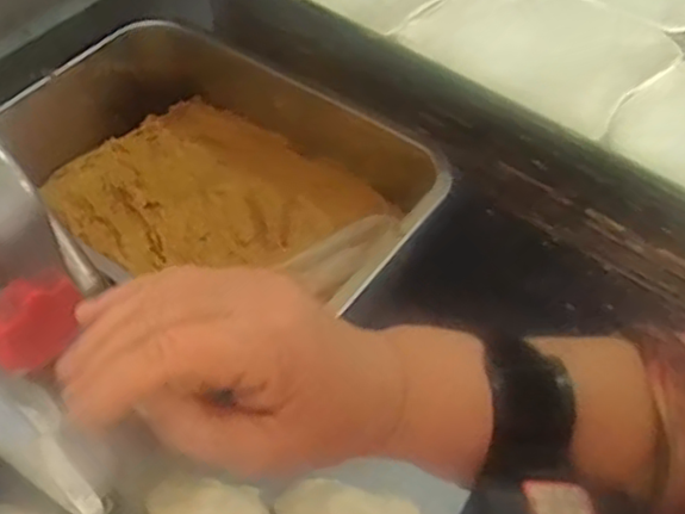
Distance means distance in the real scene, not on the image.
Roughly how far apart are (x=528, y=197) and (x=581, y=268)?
74mm

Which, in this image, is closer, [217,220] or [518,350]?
[518,350]

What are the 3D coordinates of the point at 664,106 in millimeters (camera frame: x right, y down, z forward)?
(279, -130, 702)

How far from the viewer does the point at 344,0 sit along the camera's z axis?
2.323ft

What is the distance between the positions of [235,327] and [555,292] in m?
0.476

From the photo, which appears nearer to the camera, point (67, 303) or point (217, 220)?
point (67, 303)

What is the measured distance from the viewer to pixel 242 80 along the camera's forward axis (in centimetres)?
70.6

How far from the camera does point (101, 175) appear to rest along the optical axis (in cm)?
68.9

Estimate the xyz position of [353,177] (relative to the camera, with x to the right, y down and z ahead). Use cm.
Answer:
(0.9, -7.1, 70.3)

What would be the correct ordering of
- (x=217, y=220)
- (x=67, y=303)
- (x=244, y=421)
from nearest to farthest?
(x=244, y=421) < (x=67, y=303) < (x=217, y=220)

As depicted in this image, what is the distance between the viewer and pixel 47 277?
319 millimetres

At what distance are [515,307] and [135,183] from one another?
0.358m

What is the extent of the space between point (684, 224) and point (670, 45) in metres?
0.228

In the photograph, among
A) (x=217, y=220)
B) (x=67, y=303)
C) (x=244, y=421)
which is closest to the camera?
(x=244, y=421)

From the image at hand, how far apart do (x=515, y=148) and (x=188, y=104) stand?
317 millimetres

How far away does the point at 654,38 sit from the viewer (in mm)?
730

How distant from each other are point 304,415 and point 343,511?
302 millimetres

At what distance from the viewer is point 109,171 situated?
69.5 centimetres

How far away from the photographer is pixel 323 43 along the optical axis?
686mm

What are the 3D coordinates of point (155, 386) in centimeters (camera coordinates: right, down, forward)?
(-6.2, 4.3, 25.3)

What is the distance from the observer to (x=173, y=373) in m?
0.254

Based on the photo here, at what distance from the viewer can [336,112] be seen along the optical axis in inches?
26.63
